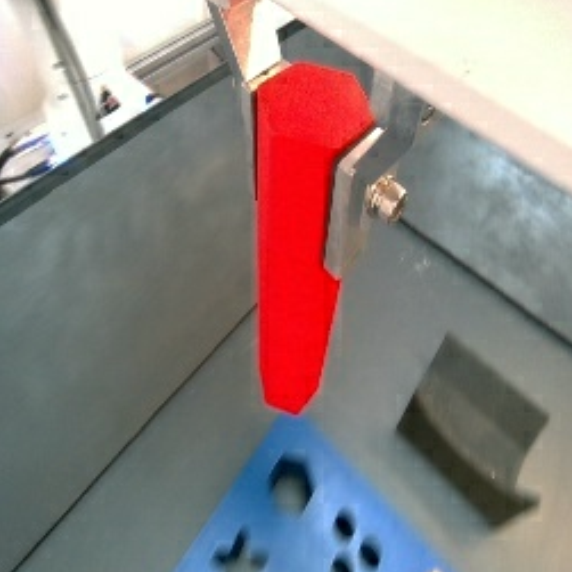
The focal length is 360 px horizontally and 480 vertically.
How much distance separates the camera from the point at [383, 411]?
1) 230 millimetres
2) 421 millimetres
2
Given the point at [413, 331] and the point at [169, 450], return the one closer to the camera.
1) the point at [413, 331]
2) the point at [169, 450]
2
hey which is further back, the point at [477, 557] or the point at [288, 78]
1) the point at [477, 557]
2) the point at [288, 78]
1
